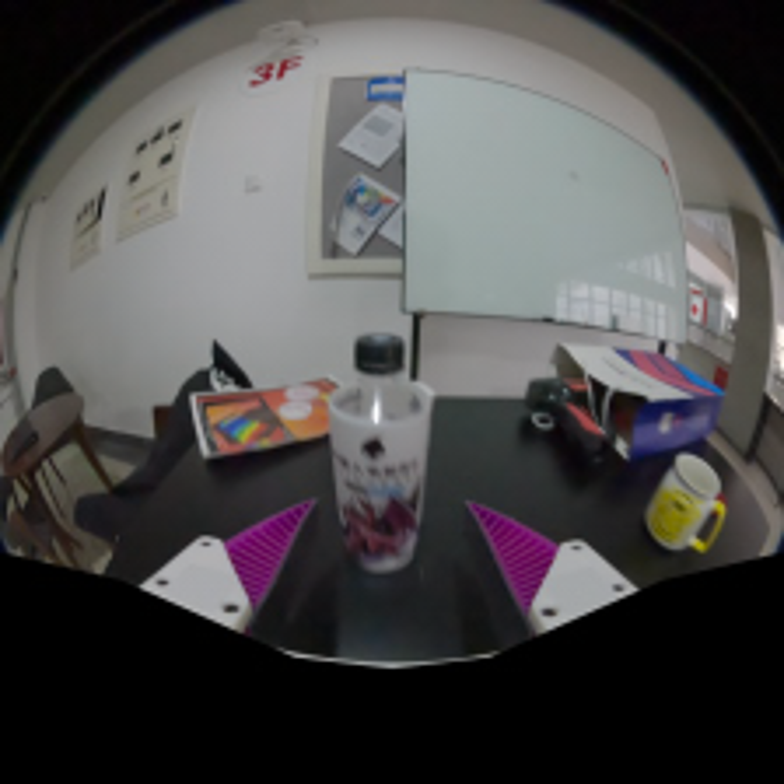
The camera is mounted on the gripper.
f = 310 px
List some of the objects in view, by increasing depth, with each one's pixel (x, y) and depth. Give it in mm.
1. clear plastic bottle: [379, 425], 171 mm
2. black and red handheld tool: [561, 404], 438 mm
3. orange book: [246, 421], 444 mm

